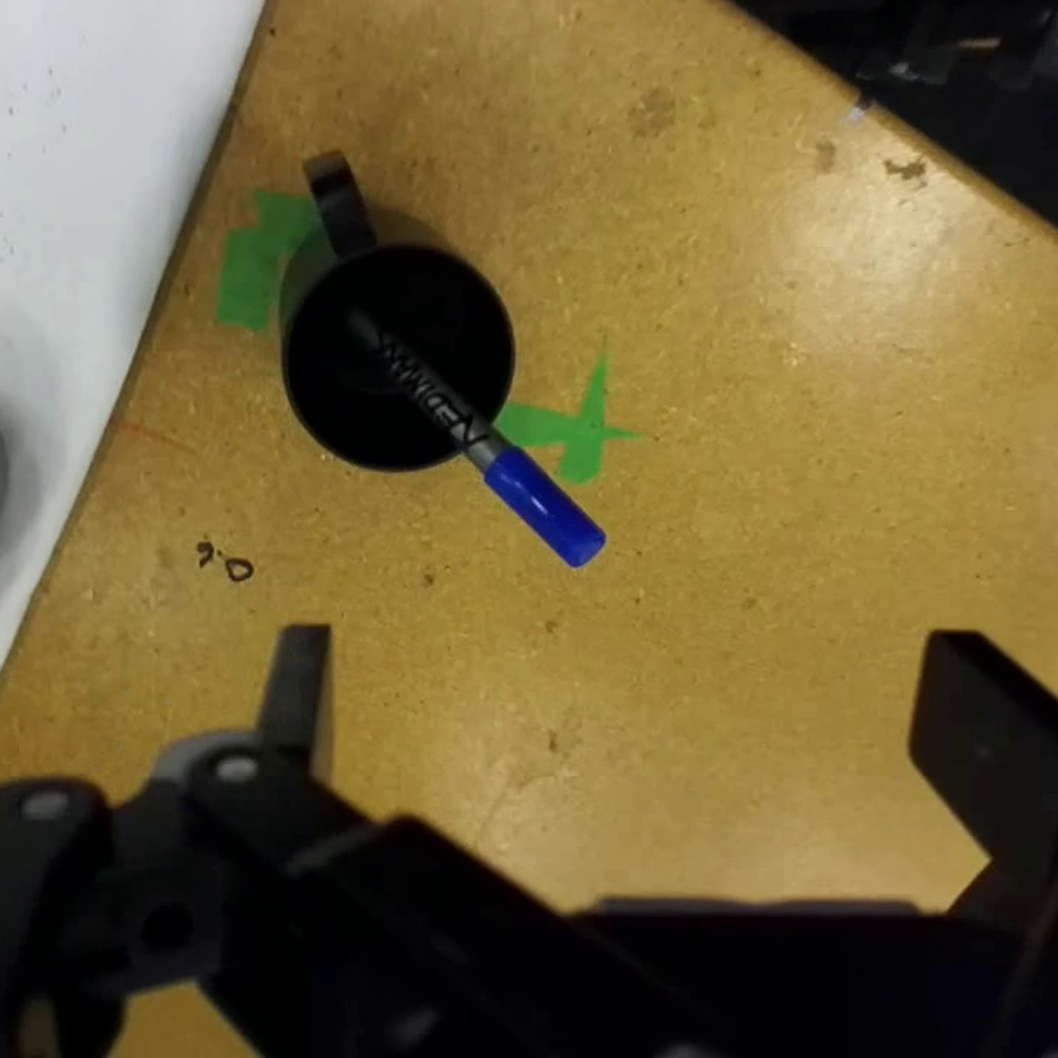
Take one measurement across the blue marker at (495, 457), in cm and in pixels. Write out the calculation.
Actual size ~ 12.2 cm
Endpoints: (352, 314), (593, 555)
Size in pixels = sqrt((593 - 352)**2 + (555 - 314)**2) = 341 px
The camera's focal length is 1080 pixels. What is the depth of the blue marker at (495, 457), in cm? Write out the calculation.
Distance from the camera = focal length * actual size / size in pixels = 1080 * 12.2 / 341 = 38.6 cm
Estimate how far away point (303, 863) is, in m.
0.094
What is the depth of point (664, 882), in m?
0.646
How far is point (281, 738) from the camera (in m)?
0.125
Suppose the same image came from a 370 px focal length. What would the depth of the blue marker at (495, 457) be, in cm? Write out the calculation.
Distance from the camera = focal length * actual size / size in pixels = 370 * 12.2 / 341 = 13.2 cm
